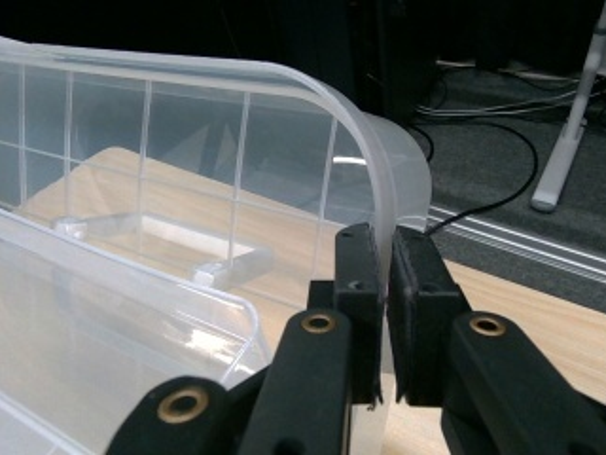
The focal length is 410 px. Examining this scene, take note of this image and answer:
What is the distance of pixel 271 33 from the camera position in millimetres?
1276

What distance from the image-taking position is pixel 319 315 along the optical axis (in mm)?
71

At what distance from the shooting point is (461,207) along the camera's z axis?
1.29m

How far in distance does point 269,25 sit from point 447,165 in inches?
29.70

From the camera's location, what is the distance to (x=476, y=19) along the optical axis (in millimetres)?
1676

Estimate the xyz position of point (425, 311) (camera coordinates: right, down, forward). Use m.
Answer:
(0.022, 0.015, 0.073)

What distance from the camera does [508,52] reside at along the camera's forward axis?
1707 millimetres

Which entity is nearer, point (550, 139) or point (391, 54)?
point (391, 54)

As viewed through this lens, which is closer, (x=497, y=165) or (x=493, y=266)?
(x=493, y=266)

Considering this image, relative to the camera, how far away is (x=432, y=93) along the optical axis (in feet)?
5.76

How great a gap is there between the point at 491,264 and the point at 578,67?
1.04m

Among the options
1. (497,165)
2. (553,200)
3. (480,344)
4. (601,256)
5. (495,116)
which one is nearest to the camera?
(480,344)

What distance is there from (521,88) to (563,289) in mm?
1004

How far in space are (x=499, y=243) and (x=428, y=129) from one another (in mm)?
621

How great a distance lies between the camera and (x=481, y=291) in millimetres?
321

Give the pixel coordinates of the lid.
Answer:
[222, 122]

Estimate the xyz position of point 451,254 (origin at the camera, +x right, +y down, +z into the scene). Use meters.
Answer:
(0.439, 0.081, 1.179)

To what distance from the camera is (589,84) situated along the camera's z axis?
3.929 ft
